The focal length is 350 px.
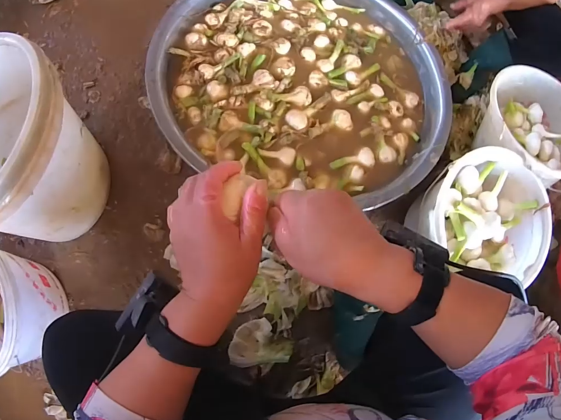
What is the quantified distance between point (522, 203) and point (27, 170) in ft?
2.865

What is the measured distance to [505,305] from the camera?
9.64 inches

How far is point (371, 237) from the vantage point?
10.11 inches

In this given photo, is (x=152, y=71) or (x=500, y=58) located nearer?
(x=152, y=71)

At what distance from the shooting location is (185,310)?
263 mm

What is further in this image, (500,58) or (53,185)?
(500,58)

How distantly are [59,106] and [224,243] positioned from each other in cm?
34.0

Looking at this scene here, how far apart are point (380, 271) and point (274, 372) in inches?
20.15

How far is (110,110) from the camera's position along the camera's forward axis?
2.430 feet

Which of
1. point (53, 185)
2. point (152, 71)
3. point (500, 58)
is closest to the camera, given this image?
point (53, 185)

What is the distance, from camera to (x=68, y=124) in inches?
18.43

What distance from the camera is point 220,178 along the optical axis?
0.270 meters

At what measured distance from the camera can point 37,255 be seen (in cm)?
64.7

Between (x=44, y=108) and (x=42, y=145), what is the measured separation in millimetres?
49

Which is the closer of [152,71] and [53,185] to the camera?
[53,185]

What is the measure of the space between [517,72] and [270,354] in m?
0.821

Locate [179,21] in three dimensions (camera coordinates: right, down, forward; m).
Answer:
(-0.227, -0.422, 0.669)

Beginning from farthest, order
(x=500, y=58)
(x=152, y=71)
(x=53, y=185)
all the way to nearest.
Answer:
(x=500, y=58) → (x=152, y=71) → (x=53, y=185)

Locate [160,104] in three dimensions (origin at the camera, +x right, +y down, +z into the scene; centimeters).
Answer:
(-22.2, -19.3, 59.1)

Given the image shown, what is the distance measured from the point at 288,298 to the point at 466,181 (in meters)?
0.426

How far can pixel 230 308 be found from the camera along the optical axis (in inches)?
10.58

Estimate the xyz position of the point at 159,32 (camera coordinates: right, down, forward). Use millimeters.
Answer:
(-257, -374, 628)

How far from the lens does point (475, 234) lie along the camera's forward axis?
1.788 ft
